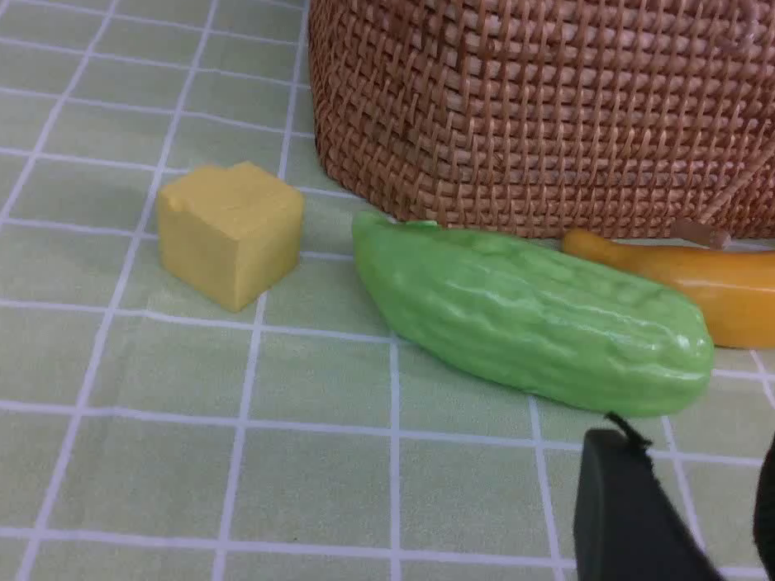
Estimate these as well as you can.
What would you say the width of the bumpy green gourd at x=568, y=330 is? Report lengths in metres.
0.048 metres
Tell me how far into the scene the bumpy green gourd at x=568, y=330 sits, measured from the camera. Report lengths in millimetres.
232 millimetres
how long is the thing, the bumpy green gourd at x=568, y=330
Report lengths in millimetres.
123 millimetres
